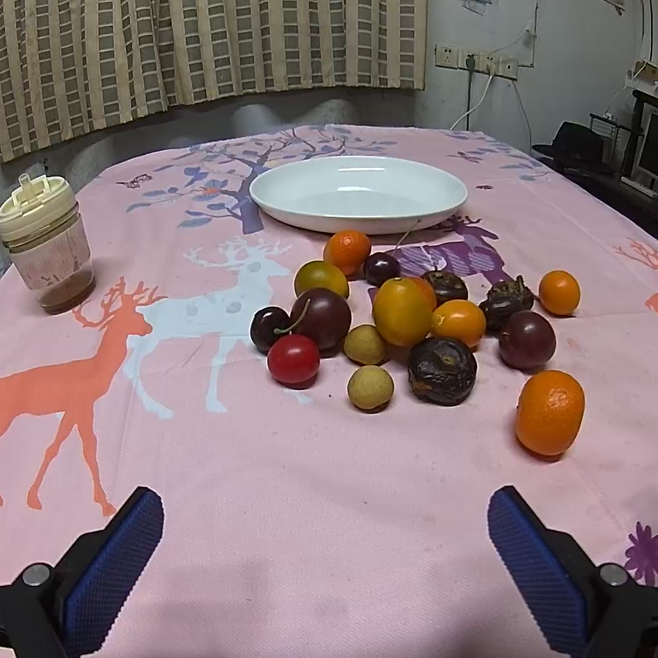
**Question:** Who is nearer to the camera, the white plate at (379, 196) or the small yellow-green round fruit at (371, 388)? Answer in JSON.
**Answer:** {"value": "small yellow-green round fruit"}

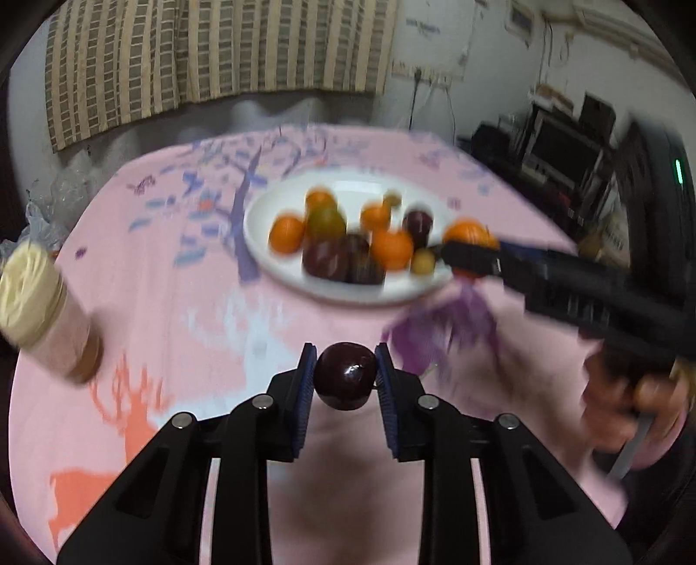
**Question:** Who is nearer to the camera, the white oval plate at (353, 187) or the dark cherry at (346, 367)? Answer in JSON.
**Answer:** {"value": "dark cherry"}

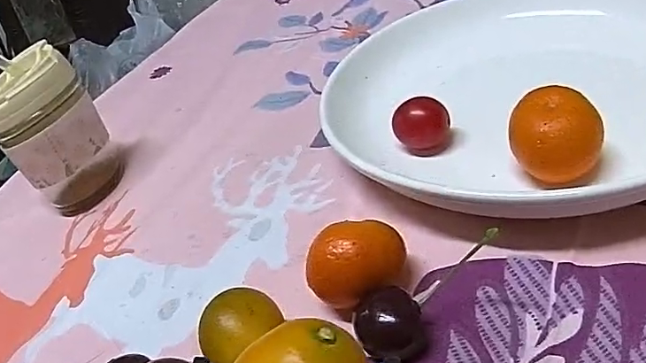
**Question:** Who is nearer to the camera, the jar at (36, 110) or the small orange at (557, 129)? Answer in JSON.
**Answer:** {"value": "small orange"}

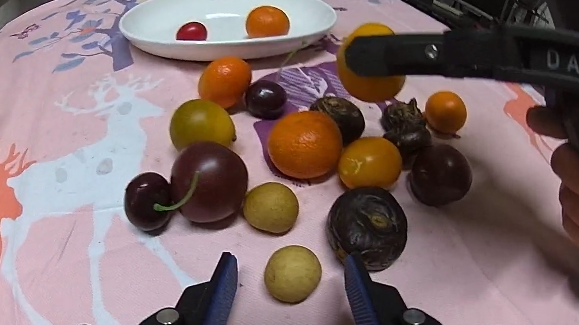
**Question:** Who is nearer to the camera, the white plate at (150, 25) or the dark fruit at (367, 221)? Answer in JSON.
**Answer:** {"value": "dark fruit"}

